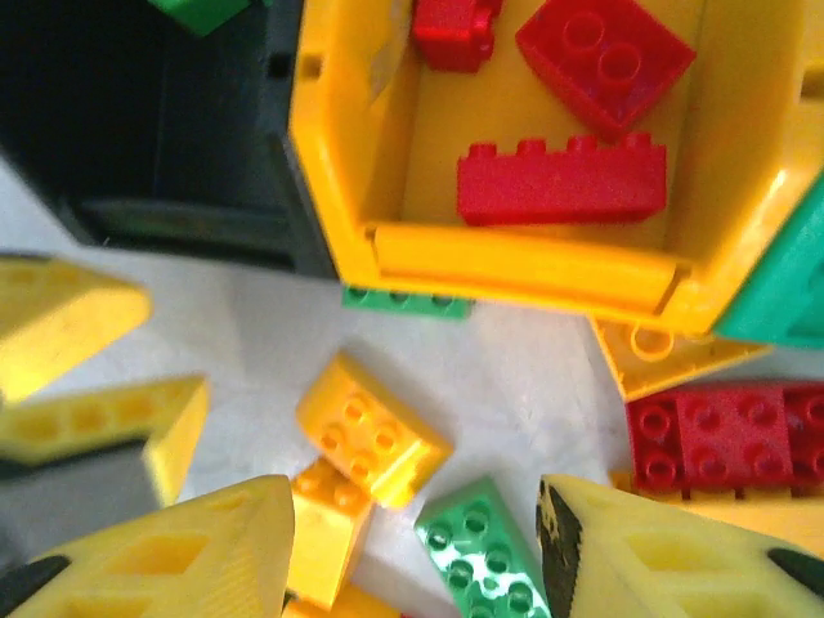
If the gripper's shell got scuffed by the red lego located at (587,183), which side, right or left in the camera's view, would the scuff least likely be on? left
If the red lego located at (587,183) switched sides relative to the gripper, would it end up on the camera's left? yes
